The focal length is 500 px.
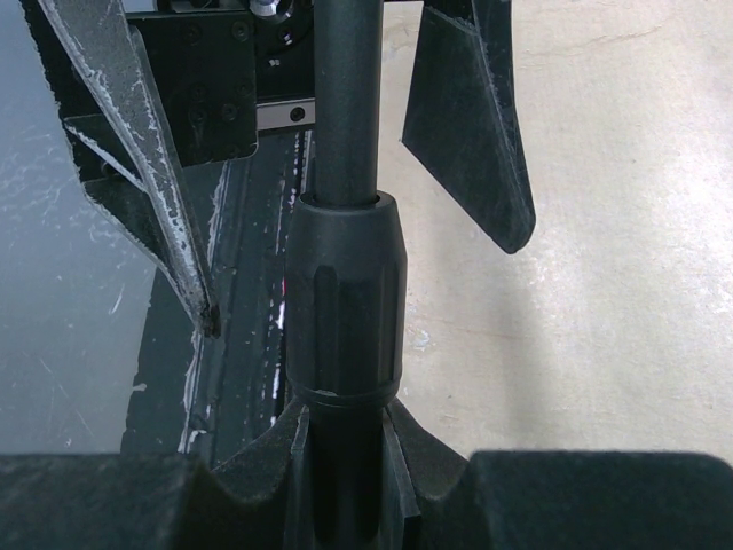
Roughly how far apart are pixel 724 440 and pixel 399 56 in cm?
33.0

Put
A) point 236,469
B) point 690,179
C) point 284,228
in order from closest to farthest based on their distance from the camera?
point 236,469
point 690,179
point 284,228

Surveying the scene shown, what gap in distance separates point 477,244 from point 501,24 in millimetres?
172

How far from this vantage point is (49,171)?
468mm

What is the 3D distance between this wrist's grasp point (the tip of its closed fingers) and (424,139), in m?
0.099

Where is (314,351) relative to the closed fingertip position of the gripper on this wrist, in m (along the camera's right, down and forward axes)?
(-0.004, -0.023, -0.050)

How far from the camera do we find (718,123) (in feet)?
0.965

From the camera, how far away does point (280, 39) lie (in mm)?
174

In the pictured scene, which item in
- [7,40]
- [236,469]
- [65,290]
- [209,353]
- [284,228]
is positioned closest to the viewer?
[236,469]

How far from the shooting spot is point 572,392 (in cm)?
26.2

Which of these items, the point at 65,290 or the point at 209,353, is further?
the point at 65,290

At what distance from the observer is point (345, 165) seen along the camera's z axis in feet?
0.284

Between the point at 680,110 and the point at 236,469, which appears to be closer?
the point at 236,469

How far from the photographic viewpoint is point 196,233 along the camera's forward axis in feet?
0.377

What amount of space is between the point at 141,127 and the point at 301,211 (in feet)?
0.166

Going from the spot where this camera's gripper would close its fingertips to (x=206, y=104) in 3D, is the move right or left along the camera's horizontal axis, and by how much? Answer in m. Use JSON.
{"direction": "left", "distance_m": 0.047}

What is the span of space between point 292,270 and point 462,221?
0.242 meters

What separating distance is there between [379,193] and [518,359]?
0.208 metres

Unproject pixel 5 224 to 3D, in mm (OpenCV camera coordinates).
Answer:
(-343, -48, 459)

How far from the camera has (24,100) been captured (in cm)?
53.2

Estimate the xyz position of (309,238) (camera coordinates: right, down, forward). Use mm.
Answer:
(-10, -6, 89)

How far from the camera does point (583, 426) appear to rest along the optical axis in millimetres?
254

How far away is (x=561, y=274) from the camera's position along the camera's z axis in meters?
0.288

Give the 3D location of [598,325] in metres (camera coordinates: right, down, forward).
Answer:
(0.125, 0.028, 0.271)

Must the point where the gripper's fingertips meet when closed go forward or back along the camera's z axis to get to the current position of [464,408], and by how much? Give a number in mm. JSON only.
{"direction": "forward", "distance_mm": 130}

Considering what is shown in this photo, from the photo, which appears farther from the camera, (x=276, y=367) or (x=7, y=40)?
(x=7, y=40)

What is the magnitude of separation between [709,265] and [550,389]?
0.107 m
